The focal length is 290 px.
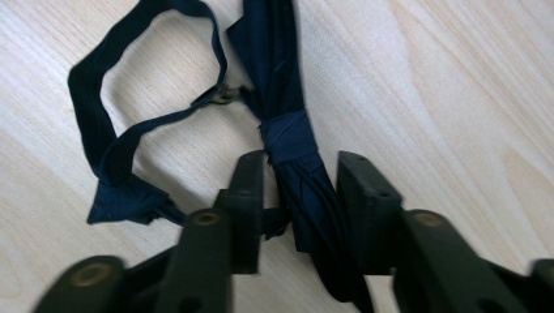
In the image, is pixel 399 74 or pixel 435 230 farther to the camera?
pixel 399 74

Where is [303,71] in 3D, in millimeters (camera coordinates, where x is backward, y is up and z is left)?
(-123, 37, -12)

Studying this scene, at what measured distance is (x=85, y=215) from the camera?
0.122 metres

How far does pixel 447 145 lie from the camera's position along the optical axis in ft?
0.428

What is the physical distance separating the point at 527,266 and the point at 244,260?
0.149 meters

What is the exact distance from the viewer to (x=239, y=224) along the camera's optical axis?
0.072 metres

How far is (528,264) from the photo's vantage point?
138 millimetres

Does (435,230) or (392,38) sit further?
(392,38)

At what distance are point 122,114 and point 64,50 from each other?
3.4 cm

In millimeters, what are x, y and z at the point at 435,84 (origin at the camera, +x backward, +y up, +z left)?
(-128, 33, -72)

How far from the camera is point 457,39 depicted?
0.127 m

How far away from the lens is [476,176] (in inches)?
5.23

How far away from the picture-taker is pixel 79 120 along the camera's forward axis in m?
0.088

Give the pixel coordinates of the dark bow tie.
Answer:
(288, 140)

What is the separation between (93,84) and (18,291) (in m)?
0.102

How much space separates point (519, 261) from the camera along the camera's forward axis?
138 millimetres

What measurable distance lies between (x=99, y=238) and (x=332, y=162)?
0.352ft
